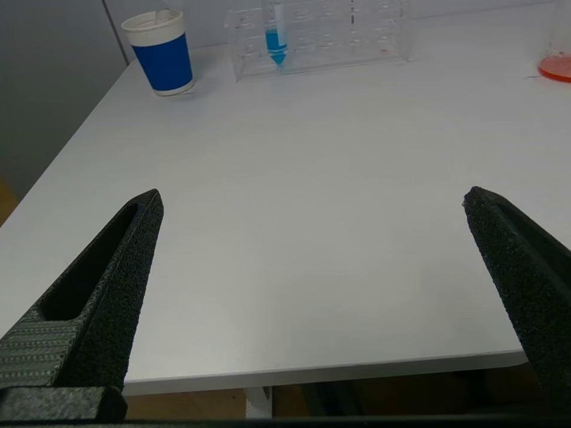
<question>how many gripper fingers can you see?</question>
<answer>two</answer>
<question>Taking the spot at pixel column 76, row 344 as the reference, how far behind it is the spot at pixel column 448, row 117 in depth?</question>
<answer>By about 31.3 centimetres.</answer>
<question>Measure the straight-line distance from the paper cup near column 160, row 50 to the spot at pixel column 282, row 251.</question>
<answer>Approximately 33.2 centimetres.</answer>
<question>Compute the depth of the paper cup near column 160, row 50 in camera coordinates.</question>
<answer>The paper cup near column 160, row 50 sits about 47.1 centimetres away.</answer>
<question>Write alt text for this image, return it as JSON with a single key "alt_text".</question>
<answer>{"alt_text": "Wrist camera view of a white table between two dark gripper fingers, with a cup, a clear rack holding a tube of blue liquid, and a container of red liquid toward the back."}</answer>
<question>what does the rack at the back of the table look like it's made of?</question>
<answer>It looks like clear plastic, probably acrylic.</answer>
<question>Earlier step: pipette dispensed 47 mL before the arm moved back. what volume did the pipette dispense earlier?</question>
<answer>47 mL</answer>
